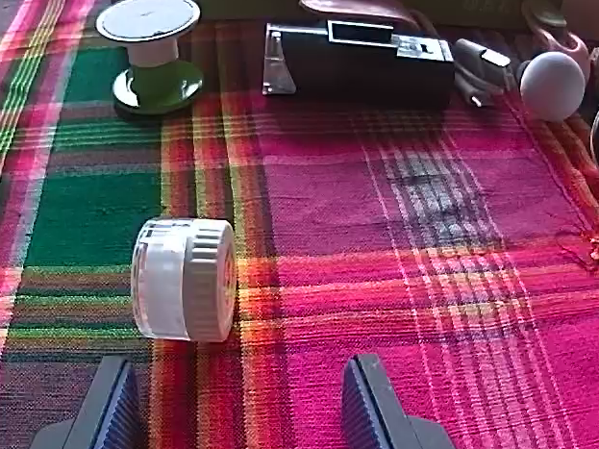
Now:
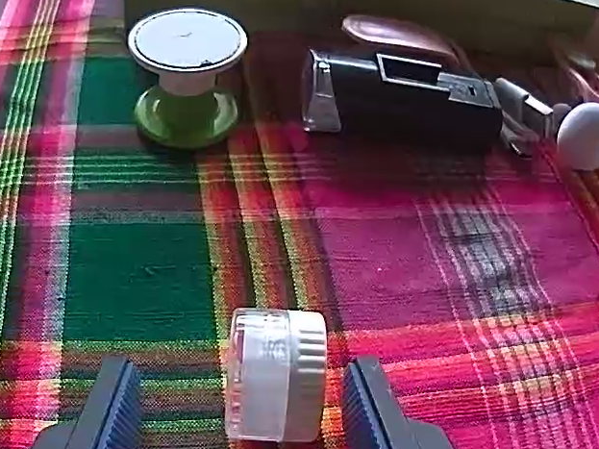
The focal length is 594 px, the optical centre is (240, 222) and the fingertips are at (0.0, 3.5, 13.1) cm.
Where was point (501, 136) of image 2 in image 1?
[459, 89]
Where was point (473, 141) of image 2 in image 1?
[431, 97]
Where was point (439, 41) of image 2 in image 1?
[401, 10]
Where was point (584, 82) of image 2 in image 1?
[552, 38]
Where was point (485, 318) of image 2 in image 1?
[426, 249]
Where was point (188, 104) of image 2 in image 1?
[152, 74]
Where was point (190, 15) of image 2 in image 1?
out of view
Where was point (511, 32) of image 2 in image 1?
[489, 4]
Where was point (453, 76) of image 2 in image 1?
[408, 37]
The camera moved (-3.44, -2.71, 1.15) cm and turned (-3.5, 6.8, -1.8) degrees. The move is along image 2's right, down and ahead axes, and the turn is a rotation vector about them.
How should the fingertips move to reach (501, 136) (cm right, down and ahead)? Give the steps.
Same point in image 1: (459, 89)
Lens distortion: large, but it mostly cancels out here
Corrected for the turn = (459, 89) rotated by (3.5, -6.8, 1.8) degrees = (389, 62)
Disparity in x = 389 − 501 = -112 px
Pixels from centre = 389 − 240 = 149 px
Depth = (focal length × move right − pixels from centre × move ahead) / disparity = (594 × (-3.44) − 149 × 1.15) / (-112) = (-2043.36 − 171.35) / (-112) = -2214.71 / (-112) = 19.8 cm
Right of the camera ≈ 9.4 cm
Down from the camera ≈ -3.1 cm
Offset = (right, down, depth) − fingertips = (9.4, -3.1, 19.8) − (0.0, 3.5, 13.1) = (9.4, -6.6, 6.7) cm
Between the fingers? no
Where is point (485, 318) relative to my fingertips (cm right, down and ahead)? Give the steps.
Same point in image 1: (426, 249)
Lens distortion: too large to triangulate
Depth by eye ≈ 14.9 cm
Right of the camera ≈ 6.6 cm
Down from the camera ≈ 2.6 cm
Offset = (right, down, depth) − fingertips = (6.6, 2.6, 14.9) − (0.0, 3.5, 13.1) = (6.6, -0.9, 1.8) cm
Between the fingers? no
